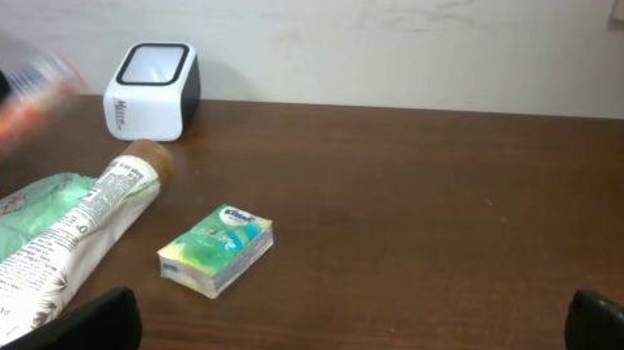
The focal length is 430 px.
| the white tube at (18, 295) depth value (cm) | 26.5 |
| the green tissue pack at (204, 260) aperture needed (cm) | 7.3 |
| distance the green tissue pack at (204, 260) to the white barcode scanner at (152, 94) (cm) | 26.6 |
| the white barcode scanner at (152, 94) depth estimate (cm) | 48.8 |
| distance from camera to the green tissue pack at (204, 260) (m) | 0.304 |
